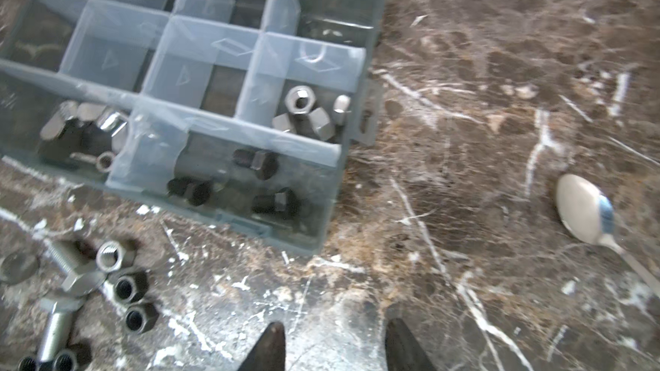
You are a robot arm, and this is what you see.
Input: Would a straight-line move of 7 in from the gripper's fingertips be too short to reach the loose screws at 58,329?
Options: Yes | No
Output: Yes
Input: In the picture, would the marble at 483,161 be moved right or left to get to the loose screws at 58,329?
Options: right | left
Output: left
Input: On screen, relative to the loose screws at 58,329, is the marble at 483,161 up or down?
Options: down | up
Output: up
